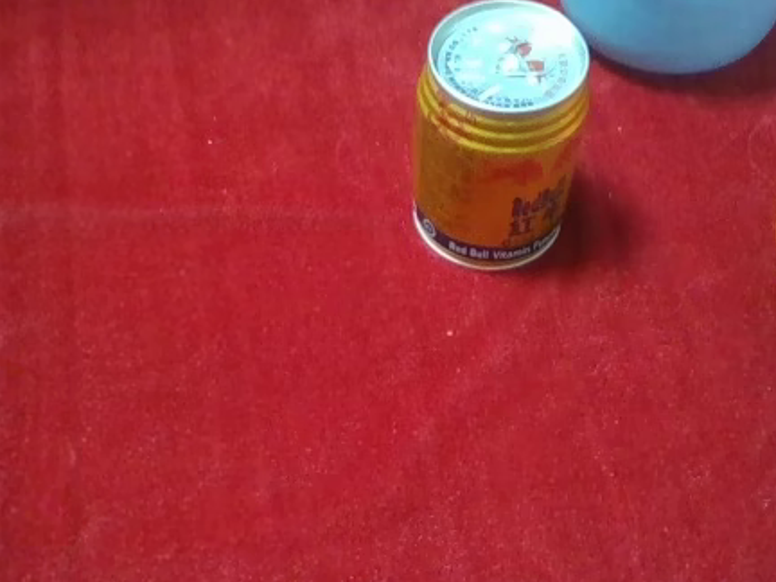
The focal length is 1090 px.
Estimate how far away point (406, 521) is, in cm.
39.6
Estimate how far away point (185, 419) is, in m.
0.42
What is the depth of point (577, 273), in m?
0.46
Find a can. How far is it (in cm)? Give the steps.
Position in the image: (503, 83)
Opposite edges: (416, 126), (579, 140)
Size in pixels = sqrt((579 - 416)**2 + (140 - 126)**2) = 164 px
True size ~ 6.1 cm
Depth = focal length * true size / size in pixels = 1090 * 6.1 / 164 = 40.5 cm
